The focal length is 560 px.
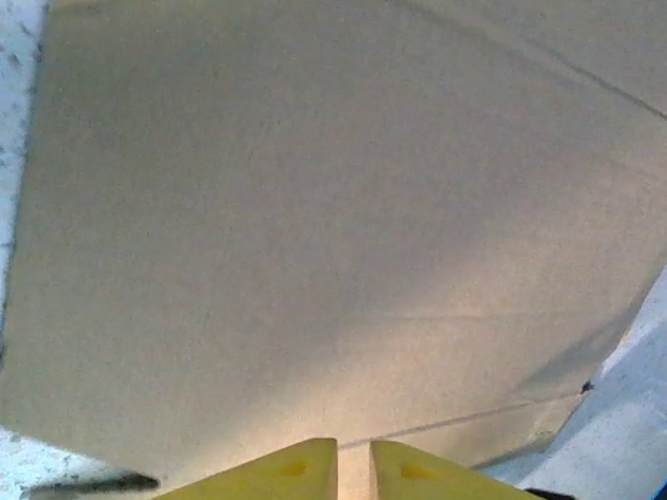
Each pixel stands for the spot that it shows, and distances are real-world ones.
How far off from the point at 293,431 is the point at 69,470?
3.21 inches

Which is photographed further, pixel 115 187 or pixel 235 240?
pixel 235 240

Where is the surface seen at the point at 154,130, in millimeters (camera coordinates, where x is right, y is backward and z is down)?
(-42, -134, -28)

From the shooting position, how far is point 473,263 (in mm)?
232

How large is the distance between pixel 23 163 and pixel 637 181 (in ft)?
0.89

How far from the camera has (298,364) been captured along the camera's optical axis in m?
0.20

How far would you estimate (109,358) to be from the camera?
15.6 cm

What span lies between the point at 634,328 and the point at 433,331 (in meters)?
0.21

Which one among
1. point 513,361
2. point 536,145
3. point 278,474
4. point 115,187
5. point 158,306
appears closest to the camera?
point 278,474

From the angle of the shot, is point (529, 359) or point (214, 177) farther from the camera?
point (529, 359)

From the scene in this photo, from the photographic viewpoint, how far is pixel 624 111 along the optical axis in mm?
243

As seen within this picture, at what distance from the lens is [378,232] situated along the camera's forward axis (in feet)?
0.63

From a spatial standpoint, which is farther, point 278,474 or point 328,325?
point 328,325

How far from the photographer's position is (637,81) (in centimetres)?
23.8

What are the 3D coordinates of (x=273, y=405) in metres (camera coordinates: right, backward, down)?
(-0.022, -0.203, 0.057)

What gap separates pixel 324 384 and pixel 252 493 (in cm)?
14.5

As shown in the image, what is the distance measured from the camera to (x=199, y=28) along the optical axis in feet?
0.42

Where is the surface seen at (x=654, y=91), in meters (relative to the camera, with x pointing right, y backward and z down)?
(0.146, -0.250, -0.072)

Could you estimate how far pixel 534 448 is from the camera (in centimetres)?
37.1

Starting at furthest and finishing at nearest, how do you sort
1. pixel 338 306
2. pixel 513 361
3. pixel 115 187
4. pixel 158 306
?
1. pixel 513 361
2. pixel 338 306
3. pixel 158 306
4. pixel 115 187

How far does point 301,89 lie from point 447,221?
0.09 m

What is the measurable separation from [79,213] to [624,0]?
205 mm

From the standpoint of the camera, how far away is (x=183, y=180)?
0.14 meters
